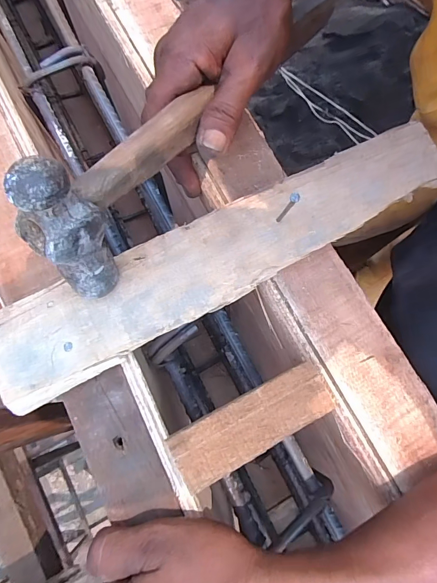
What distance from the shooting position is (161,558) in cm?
20.7

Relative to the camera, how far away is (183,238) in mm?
256

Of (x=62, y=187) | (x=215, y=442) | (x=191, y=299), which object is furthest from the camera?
(x=191, y=299)

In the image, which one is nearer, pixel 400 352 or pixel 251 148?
pixel 400 352

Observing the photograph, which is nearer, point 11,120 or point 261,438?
point 261,438

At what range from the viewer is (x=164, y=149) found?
0.706 ft

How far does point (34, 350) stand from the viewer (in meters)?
0.240

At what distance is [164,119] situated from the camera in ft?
0.702

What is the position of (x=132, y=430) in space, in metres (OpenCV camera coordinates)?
(-0.058, 0.092, 0.253)

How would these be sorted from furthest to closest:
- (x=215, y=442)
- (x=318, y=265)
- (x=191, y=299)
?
(x=318, y=265) → (x=191, y=299) → (x=215, y=442)

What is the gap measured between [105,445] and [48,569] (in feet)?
1.626

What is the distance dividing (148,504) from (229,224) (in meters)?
0.189

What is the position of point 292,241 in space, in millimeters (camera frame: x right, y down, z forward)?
(52, -35, 258)

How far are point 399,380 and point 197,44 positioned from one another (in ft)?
0.836

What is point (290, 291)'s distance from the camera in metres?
0.271

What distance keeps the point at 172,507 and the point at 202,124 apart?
0.241 m

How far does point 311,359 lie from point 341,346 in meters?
0.024

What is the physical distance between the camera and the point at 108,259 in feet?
0.730

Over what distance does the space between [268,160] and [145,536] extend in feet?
0.883

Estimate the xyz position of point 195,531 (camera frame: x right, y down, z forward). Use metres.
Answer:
(-0.013, 0.134, 0.216)

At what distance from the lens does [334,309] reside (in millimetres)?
270

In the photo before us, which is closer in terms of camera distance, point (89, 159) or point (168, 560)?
point (168, 560)

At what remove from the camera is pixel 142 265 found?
25.1cm
